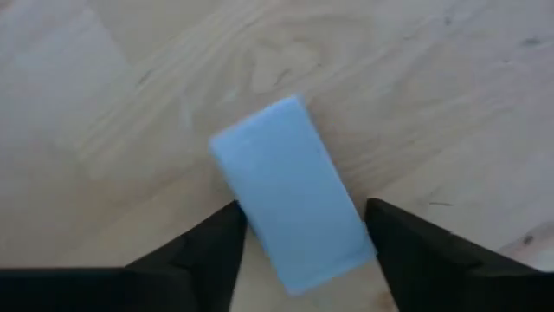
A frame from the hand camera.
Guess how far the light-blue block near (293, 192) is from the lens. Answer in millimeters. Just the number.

94

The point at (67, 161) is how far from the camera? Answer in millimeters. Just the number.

115

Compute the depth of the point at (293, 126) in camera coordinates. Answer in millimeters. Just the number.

92

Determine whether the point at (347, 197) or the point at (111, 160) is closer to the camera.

point at (347, 197)

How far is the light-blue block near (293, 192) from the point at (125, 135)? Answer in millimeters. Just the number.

73

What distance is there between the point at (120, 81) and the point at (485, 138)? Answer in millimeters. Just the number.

145

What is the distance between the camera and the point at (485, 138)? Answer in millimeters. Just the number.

106

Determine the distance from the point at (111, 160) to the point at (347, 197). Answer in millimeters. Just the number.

95

